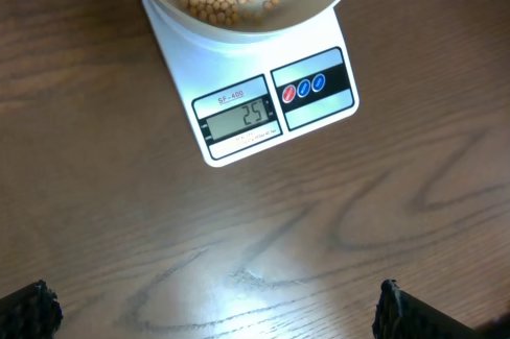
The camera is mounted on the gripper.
Input: which direction should the robot hand go, and how much, to face the scale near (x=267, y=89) straight on
In mm, please. Tell me briefly.
Output: Just 40 mm right and 20 mm up.
Input: how far ahead of the gripper tips is the scale along its axis
In mm, please. Tell me briefly.
Output: Something like 228 mm.
